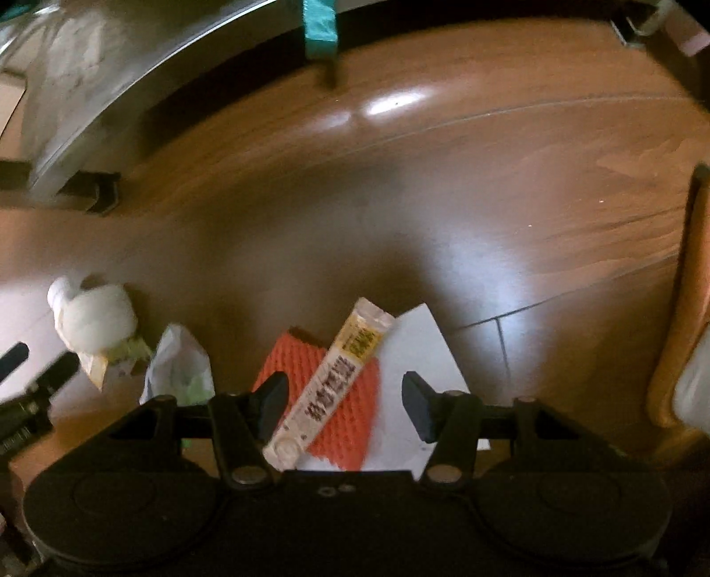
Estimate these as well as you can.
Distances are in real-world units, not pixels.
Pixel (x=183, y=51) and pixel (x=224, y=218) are 0.138 metres apart.
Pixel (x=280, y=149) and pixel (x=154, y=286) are 0.163 metres apart.
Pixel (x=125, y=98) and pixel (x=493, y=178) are 0.247 metres apart.
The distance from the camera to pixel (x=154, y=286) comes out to 0.261 metres.
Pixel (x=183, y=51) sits 0.121 metres from the camera.
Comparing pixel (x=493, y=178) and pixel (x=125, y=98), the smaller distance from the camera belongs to pixel (x=125, y=98).
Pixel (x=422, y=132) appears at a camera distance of 0.208 metres.
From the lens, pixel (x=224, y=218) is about 0.241 metres away.
